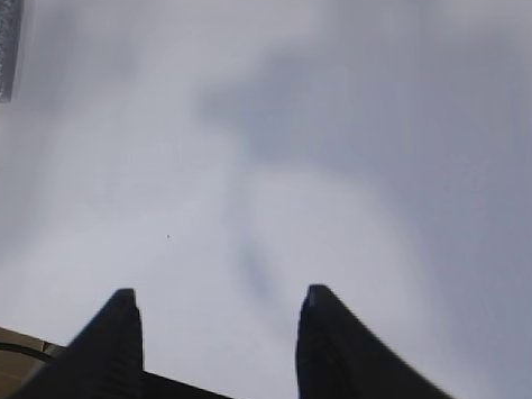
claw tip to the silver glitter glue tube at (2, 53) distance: 28.6 cm.
